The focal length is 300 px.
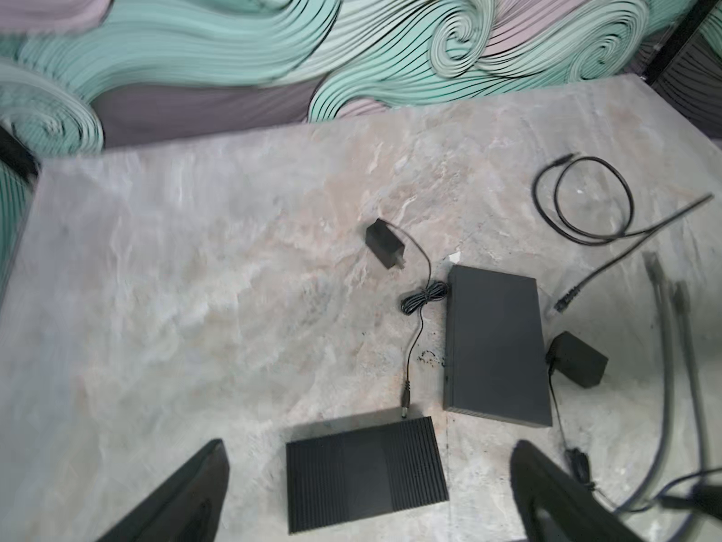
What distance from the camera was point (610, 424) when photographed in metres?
0.317

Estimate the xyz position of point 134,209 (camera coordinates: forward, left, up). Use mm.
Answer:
(443, 321, 80)

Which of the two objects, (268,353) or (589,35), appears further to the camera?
(589,35)

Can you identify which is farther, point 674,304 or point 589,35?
point 589,35

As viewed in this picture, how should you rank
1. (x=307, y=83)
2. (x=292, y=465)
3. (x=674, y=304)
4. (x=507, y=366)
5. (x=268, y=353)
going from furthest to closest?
(x=307, y=83), (x=674, y=304), (x=268, y=353), (x=507, y=366), (x=292, y=465)

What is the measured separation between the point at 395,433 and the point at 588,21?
0.748 m

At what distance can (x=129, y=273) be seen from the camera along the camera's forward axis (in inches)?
15.49

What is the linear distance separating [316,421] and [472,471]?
6.39 inches

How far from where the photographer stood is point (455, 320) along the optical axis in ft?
1.125

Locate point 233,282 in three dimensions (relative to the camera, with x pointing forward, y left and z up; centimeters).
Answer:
(39.0, 16.1, -1.4)

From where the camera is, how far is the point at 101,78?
446 mm

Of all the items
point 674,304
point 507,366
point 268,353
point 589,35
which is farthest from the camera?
point 589,35

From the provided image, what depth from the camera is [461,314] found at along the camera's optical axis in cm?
34.6

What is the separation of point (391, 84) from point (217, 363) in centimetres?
51.4

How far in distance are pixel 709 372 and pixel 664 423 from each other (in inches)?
3.71

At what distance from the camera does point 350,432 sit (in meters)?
0.288

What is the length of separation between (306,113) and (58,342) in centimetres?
46.9

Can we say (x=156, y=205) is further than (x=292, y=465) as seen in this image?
Yes

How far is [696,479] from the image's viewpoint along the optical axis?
29.3 centimetres

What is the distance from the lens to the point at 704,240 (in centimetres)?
43.6

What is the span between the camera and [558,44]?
58.4 cm

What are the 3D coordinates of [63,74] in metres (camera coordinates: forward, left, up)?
(0.432, 0.406, 0.251)

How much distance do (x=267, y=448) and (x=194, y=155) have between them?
0.425m
